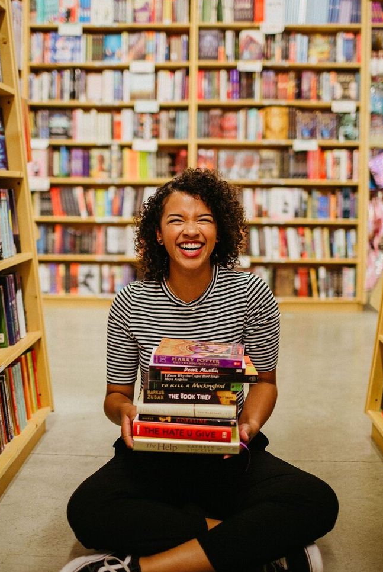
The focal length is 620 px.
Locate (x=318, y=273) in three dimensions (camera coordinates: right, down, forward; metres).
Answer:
(1.02, -0.10, 5.03)

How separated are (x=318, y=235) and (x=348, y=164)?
23.2 inches

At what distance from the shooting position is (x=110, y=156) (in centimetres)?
498

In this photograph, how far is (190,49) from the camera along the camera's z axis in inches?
191

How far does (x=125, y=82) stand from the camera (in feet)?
16.0

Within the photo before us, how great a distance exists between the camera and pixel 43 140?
493cm

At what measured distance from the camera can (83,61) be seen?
4.91 meters

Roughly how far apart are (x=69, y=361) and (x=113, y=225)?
1.88 meters

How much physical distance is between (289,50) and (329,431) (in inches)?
132

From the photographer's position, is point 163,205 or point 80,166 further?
point 80,166

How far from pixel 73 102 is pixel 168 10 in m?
1.02

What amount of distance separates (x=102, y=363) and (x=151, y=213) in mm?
1856

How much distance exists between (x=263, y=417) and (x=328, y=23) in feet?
13.3

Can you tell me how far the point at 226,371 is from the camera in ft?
4.47

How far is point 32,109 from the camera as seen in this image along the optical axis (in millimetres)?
4991

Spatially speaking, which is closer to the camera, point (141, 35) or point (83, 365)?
point (83, 365)

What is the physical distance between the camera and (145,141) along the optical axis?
16.0 ft

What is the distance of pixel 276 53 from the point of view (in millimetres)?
4841

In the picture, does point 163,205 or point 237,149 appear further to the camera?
point 237,149

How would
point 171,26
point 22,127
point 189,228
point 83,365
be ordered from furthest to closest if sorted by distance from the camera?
point 171,26 > point 83,365 > point 22,127 > point 189,228

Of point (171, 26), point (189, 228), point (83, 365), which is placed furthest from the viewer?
point (171, 26)

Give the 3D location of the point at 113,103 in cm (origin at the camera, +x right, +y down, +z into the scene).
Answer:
(-60, -142, 488)

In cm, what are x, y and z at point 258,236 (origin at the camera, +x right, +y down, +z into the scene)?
(53, -39, 498)
